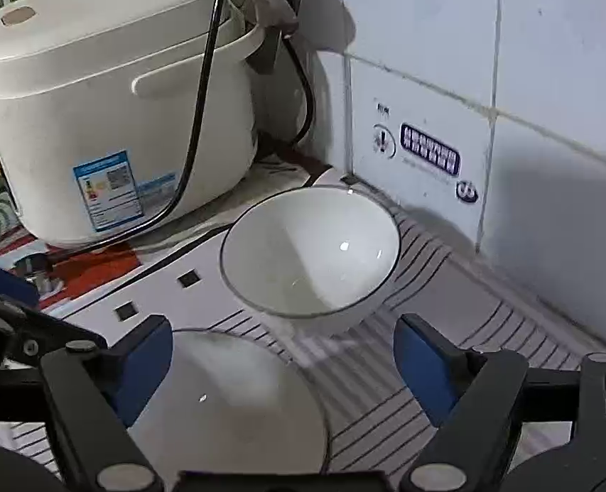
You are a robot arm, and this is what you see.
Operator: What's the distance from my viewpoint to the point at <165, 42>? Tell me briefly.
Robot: About 36.0cm.
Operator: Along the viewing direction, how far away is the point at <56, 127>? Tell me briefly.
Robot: Looks like 34.8cm.
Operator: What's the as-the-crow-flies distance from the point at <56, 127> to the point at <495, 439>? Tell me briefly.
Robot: 36.5cm
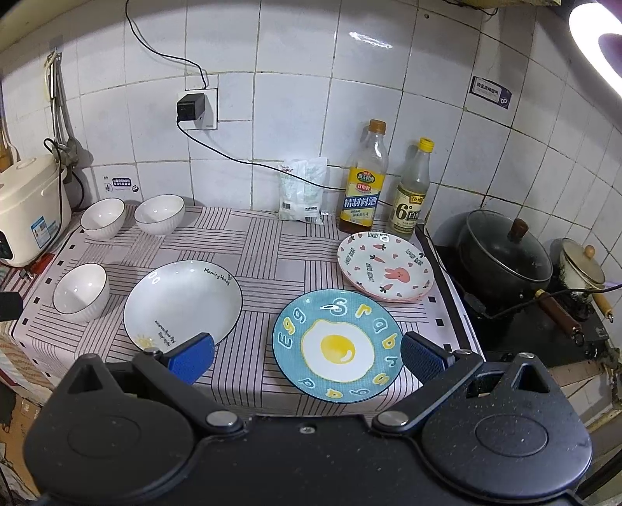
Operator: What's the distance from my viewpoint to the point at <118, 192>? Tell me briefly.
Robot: About 63.0cm.
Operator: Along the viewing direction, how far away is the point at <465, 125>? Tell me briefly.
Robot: Looks like 52.1cm.
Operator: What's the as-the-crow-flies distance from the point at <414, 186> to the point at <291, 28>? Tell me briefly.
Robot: 40.0cm
